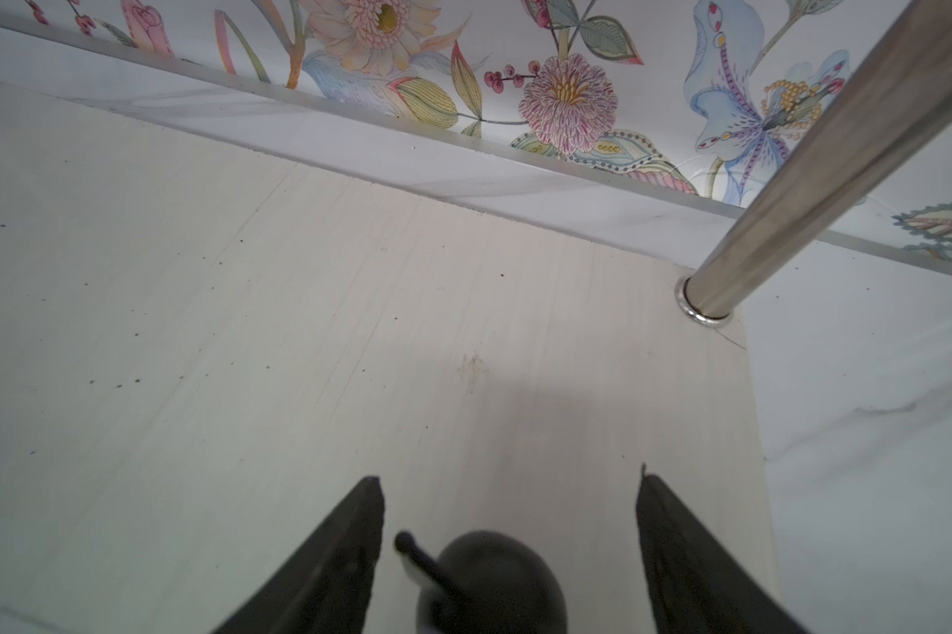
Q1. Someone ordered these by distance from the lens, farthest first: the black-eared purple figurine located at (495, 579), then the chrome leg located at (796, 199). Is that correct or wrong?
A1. wrong

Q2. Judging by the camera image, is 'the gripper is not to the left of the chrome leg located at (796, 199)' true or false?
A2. false

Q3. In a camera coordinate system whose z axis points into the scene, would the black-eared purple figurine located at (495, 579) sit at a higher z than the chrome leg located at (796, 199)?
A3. no

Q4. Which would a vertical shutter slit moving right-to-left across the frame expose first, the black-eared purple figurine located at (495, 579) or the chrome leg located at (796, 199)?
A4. the chrome leg

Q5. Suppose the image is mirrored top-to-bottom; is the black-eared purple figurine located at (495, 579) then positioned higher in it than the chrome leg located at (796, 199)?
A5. yes

